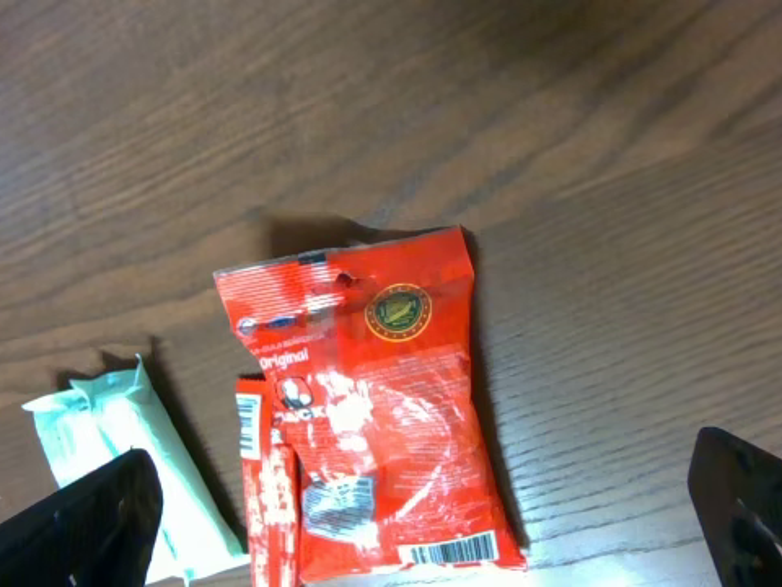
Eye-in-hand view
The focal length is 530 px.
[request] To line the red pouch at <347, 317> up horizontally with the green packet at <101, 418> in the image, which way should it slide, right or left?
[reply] Left.
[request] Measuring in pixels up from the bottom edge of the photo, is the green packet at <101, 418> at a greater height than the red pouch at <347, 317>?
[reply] No.
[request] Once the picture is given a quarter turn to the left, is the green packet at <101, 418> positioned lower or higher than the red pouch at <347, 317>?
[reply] Lower.
